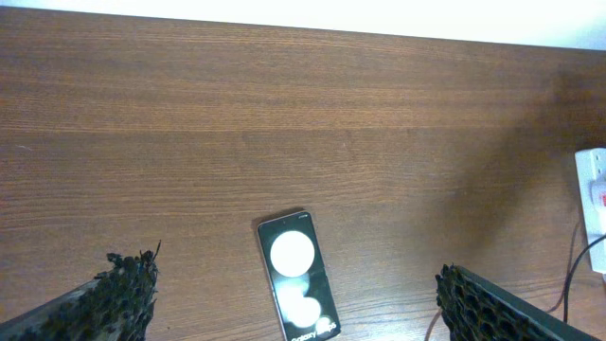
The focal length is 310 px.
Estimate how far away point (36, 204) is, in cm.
33.3
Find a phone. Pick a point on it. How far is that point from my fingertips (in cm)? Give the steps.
Where the fingertips would meet: at (300, 280), depth ≈ 9.5 cm
Phone: at (304, 299), depth ≈ 38.6 cm
Ahead = object depth − fingertip depth = 38.6 − 9.5 = 29.1 cm
Right of the fingertips ≈ 0.2 cm
Down from the fingertips ≈ 12.8 cm
Straight-line distance = √(ahead² + right² + down²) = √(29.1² + 0.2² + 12.8²) = 31.8 cm
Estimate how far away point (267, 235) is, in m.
0.385
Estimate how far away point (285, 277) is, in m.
0.384
